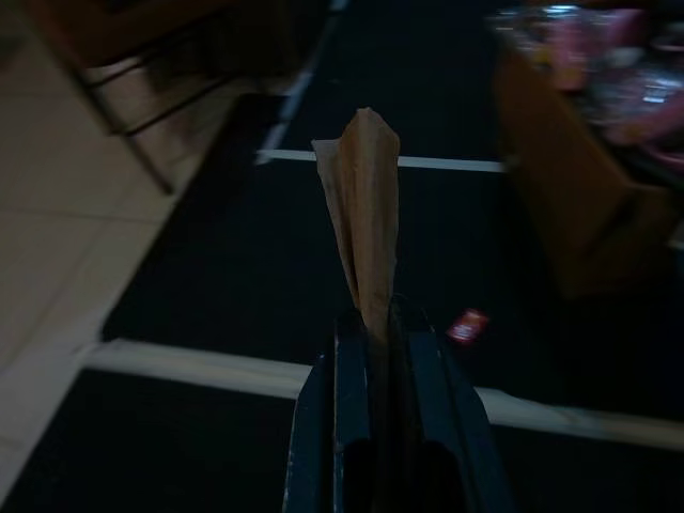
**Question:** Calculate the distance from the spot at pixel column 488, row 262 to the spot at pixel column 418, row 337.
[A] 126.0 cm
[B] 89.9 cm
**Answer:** [B]

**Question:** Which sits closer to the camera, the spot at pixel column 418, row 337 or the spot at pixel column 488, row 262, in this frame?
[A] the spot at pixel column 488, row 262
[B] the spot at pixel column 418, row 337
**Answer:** [B]

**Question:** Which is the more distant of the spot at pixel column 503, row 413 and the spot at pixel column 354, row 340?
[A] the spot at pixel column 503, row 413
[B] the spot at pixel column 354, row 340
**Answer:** [A]

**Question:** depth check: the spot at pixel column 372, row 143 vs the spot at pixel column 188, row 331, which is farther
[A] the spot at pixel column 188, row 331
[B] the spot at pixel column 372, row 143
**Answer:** [A]

